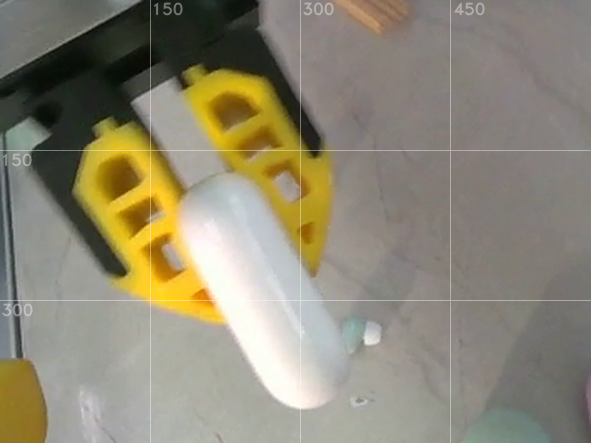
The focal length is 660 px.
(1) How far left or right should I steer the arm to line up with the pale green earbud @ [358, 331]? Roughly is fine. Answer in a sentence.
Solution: The TCP must translate sideways to align with the pale green earbud @ [358, 331], by 0.01 m right.
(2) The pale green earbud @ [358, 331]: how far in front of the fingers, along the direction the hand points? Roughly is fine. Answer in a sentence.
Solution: Counting only the direction the gripper points, the pale green earbud @ [358, 331] is ahead of the jaw tips by 0.19 m.
